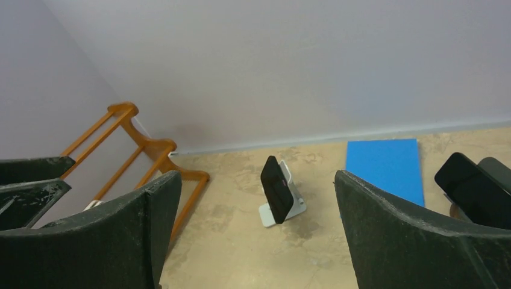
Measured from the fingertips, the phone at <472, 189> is 441 millimeters away.
